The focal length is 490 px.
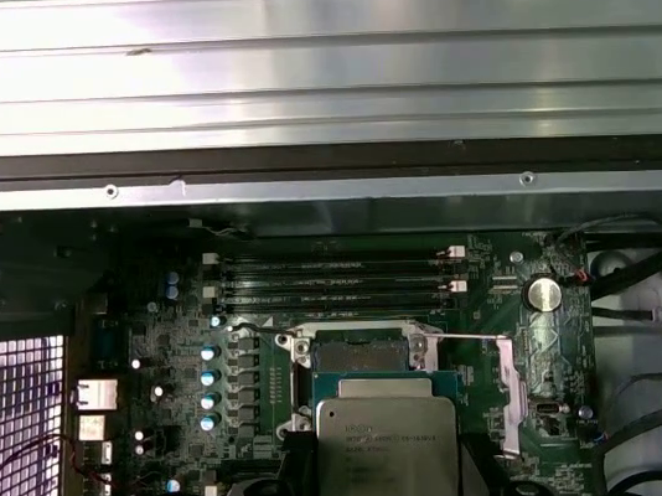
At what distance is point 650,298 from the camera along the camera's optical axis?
0.309 m

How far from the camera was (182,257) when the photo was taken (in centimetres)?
31.4

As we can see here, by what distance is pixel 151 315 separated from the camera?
31.2cm

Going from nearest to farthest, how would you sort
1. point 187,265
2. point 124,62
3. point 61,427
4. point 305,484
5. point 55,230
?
point 305,484, point 55,230, point 61,427, point 187,265, point 124,62

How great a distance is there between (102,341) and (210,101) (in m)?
0.176

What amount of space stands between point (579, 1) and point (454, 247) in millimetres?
206

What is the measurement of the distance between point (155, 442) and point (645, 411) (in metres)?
0.303

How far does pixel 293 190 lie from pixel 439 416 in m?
0.084

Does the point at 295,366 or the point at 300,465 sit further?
the point at 295,366

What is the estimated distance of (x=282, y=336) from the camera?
30.3 cm

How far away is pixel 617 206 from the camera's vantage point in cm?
23.6

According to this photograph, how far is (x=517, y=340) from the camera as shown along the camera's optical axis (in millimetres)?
295

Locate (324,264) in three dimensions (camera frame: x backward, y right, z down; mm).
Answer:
(-308, -4, 10)

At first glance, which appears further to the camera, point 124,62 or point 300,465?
point 124,62

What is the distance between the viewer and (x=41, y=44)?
0.363 m

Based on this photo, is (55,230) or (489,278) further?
(489,278)

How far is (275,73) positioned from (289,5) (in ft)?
0.170

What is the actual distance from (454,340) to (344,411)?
0.538 ft

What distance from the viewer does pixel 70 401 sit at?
280 mm

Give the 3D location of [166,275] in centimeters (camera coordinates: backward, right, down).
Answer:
(-30.9, -10.2, 1.7)

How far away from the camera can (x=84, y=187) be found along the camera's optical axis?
6.55 inches

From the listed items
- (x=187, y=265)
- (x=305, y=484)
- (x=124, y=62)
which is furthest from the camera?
(x=124, y=62)

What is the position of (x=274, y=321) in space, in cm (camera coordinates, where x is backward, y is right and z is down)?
(-30.7, -3.5, 4.6)
